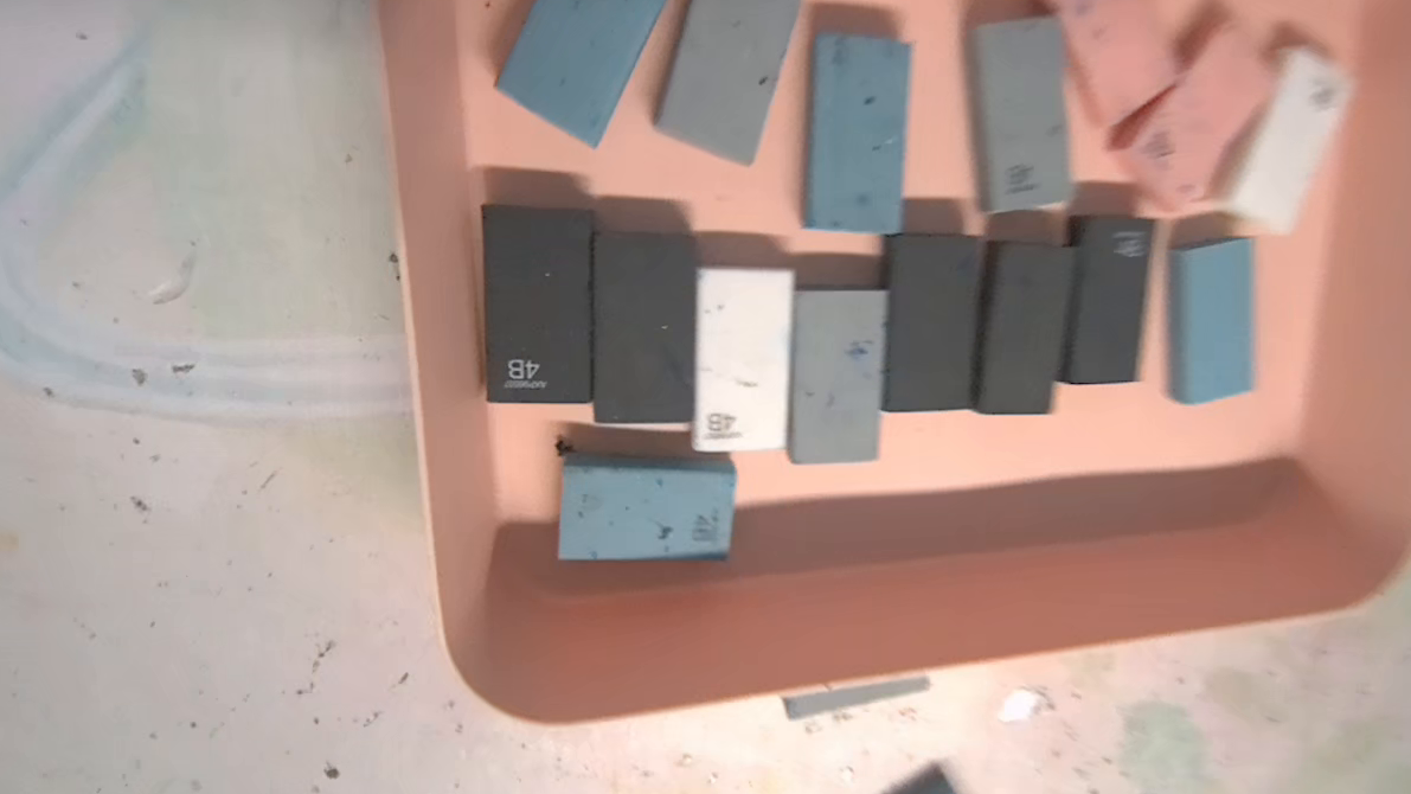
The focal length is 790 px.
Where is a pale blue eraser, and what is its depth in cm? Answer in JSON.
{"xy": [861, 69], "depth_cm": 19.4}
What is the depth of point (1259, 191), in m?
0.231
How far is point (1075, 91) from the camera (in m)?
0.215
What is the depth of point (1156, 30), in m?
0.211
